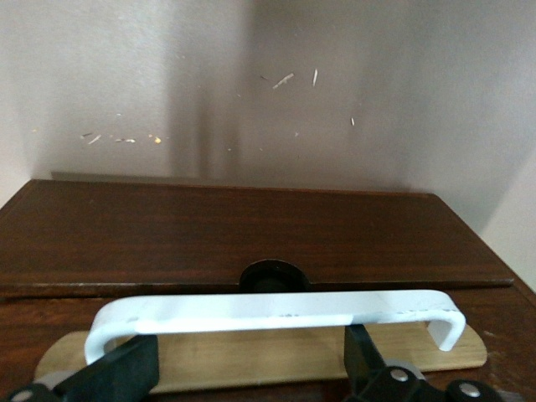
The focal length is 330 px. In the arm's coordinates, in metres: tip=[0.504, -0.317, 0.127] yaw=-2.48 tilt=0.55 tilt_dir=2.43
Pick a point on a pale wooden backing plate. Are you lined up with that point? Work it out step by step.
Pale wooden backing plate: at (259, 356)
Going straight down, the gripper lands at: (238, 187)
Gap right in the picture: about 0.003 m
Gap up in the picture: about 0.008 m (measured in the arm's xy plane; from this camera angle, the point appears below the landing spot)
Picture right, in the arm's axes = (cos(yaw), sin(yaw)) = (cos(-2.48), sin(-2.48)) = (-0.789, -0.614)
Picture up, in the arm's axes = (-sin(yaw), cos(yaw)) = (0.614, -0.789)
Move = gap right * picture right + gap up * picture up = 0.003 * (-0.789, -0.614) + 0.008 * (0.614, -0.789) = (0.003, -0.008) m
Goal = tip + move = (0.504, -0.317) + (0.003, -0.008) = (0.507, -0.325) m
Distance to move = sqrt(0.003^2 + (-0.008)^2) = 0.009 m
Lined up (within 0.02 m)? 0.009 < 0.02, so yes
